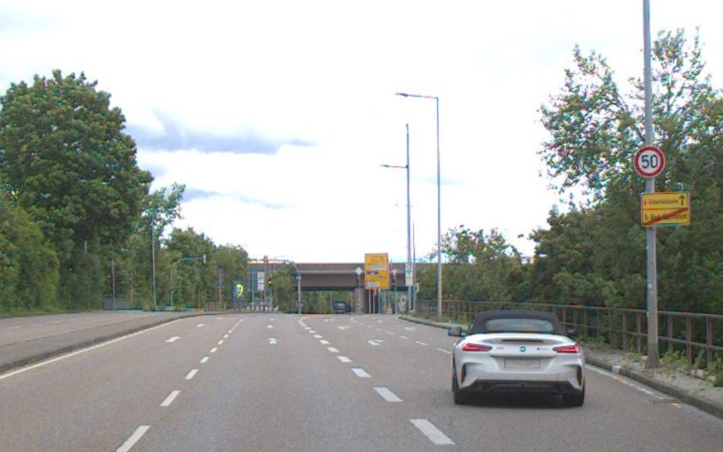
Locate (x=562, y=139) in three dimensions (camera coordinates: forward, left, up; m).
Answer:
(39.20, -5.47, 2.24)

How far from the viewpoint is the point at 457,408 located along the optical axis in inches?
762

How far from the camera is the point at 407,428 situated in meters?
16.6

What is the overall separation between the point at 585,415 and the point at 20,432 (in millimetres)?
7319

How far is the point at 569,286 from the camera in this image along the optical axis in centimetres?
5262

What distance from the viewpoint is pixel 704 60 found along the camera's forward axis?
40078 millimetres

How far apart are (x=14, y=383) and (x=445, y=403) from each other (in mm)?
7586

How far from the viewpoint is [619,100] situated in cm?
3818

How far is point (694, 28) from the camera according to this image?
40.0 meters

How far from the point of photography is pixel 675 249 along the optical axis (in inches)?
1409

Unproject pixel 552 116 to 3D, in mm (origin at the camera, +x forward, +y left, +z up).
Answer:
(38992, -5179, 2835)

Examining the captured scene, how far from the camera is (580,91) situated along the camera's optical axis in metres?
38.4

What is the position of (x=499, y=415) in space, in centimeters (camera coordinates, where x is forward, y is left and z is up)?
(1855, -178, -234)

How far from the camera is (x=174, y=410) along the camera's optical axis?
61.6ft
